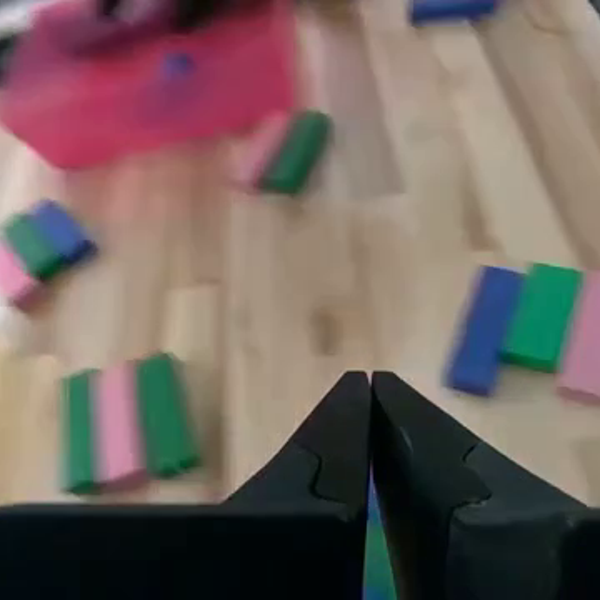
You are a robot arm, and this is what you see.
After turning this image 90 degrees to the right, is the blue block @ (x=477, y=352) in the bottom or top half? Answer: Bottom
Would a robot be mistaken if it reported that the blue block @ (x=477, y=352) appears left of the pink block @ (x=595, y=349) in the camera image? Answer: No
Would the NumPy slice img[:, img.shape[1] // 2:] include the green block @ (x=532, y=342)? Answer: Yes
